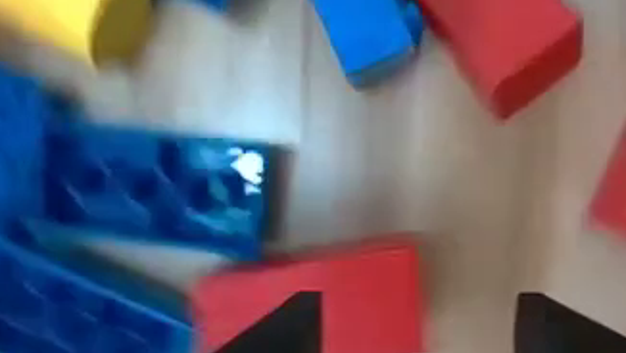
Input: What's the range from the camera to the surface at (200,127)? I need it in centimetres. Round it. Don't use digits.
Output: twenty centimetres
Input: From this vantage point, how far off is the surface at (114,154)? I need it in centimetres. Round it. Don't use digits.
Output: eighteen centimetres
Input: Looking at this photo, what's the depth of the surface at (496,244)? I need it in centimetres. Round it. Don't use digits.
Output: nineteen centimetres
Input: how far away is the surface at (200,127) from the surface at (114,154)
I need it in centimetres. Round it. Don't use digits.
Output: three centimetres
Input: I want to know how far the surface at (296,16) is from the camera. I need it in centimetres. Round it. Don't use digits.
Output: nineteen centimetres
